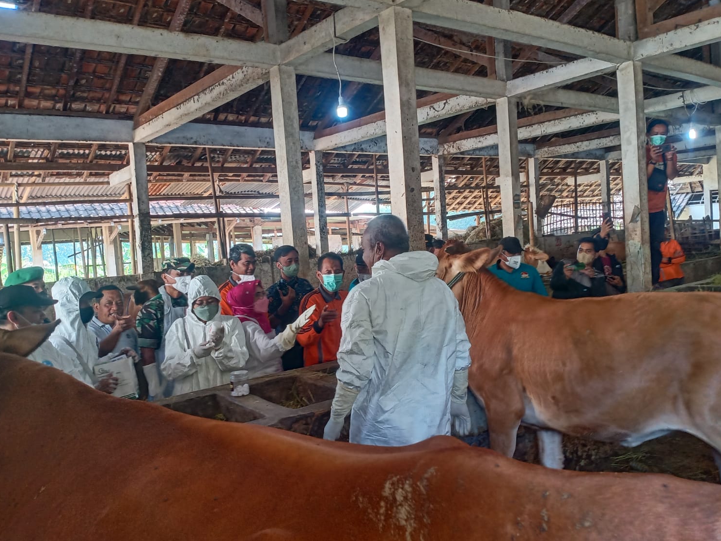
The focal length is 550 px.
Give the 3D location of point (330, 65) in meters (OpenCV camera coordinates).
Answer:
(-0.39, -2.67, 7.13)

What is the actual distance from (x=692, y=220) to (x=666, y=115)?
6.13 m

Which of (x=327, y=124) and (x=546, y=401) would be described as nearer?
(x=546, y=401)

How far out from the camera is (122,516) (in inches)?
54.6

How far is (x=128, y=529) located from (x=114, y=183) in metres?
12.3

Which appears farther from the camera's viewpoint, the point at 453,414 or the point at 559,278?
the point at 559,278

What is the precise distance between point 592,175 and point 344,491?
24.6 m

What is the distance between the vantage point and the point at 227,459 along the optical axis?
4.76 ft

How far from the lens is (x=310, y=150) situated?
12.3 meters

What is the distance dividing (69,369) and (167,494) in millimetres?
2538

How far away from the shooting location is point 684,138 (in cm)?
1566

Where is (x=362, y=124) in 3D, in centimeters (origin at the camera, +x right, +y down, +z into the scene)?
(4, -291, 1092)

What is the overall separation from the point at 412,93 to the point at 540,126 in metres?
8.52

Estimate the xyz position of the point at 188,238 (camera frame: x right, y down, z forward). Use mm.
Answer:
(-6906, -1278, 22098)

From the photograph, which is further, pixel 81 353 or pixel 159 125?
pixel 159 125

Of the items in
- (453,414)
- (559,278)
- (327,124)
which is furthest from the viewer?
(327,124)

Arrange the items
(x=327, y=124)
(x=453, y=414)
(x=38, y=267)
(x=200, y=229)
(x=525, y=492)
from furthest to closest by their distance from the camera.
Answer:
(x=200, y=229), (x=327, y=124), (x=38, y=267), (x=453, y=414), (x=525, y=492)

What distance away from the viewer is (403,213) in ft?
17.4

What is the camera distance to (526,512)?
1.09 m

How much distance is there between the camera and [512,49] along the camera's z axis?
10905mm

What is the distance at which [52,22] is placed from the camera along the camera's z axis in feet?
17.8

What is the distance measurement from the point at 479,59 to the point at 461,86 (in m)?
1.45

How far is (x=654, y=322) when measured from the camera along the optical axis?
3237mm
